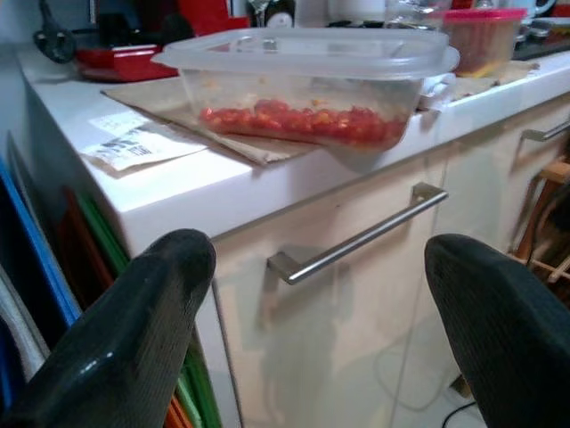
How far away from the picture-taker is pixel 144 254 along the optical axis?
8.1 centimetres

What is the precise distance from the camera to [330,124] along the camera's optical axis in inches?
8.77

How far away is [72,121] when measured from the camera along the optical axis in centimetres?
32.6

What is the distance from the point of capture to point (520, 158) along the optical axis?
0.549 metres

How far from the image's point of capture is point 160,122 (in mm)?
299

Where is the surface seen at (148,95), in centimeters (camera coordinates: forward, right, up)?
(38.9, -15.3, 12.8)

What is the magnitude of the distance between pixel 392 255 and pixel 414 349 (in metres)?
0.277

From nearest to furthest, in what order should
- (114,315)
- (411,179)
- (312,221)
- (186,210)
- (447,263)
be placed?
(114,315)
(447,263)
(186,210)
(312,221)
(411,179)

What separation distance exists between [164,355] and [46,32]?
0.558m

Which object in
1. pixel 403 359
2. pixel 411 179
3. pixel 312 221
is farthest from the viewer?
pixel 403 359

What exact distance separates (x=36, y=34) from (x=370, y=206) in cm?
47.8

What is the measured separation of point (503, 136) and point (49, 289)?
0.533 metres

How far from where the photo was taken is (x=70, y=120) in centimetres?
32.9

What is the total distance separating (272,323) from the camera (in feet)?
1.039

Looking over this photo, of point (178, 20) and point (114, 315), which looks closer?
point (114, 315)

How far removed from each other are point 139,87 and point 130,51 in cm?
7.9

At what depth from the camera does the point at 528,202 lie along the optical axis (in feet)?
2.150

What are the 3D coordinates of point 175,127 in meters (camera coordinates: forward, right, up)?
(0.280, -0.089, 0.067)

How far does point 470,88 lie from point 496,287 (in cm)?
38.1

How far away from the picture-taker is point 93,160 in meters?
0.235

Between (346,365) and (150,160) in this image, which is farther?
(346,365)

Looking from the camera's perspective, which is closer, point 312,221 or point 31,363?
point 31,363

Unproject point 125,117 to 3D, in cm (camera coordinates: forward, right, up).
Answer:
(32.8, -15.1, 8.8)
